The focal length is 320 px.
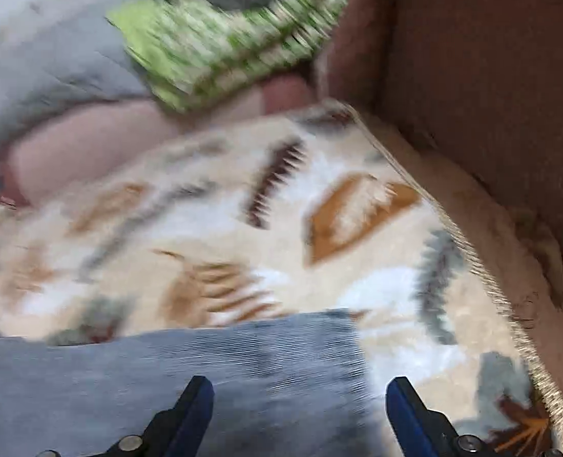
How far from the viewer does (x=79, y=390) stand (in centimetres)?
19.2

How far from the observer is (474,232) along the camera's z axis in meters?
0.281

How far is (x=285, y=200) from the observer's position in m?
0.377

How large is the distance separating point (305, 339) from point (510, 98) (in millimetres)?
365

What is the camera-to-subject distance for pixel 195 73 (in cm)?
50.9

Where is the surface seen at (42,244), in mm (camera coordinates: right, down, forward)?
(-404, 2, 424)

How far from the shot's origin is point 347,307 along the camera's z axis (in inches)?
9.32

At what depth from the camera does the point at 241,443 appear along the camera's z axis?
0.148m

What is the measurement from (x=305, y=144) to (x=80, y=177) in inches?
20.37

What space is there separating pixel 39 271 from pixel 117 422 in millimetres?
315

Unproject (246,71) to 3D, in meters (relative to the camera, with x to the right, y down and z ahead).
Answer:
(-0.070, -0.310, 0.558)

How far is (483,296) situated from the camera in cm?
21.6

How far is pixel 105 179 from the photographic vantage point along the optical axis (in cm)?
56.9

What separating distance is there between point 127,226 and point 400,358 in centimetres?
36.6

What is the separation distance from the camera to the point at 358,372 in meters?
0.171

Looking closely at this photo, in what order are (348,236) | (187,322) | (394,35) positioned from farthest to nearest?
(394,35), (348,236), (187,322)

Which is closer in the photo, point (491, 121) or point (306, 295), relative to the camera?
point (306, 295)

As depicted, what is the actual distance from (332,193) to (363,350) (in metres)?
0.210

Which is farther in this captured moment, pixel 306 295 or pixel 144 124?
pixel 144 124

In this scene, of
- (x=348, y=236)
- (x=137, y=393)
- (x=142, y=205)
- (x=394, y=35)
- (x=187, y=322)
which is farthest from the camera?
(x=394, y=35)

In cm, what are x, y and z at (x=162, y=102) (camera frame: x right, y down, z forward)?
(-24.5, -27.3, 58.8)

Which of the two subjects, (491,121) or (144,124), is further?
(144,124)

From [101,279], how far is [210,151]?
30.4cm
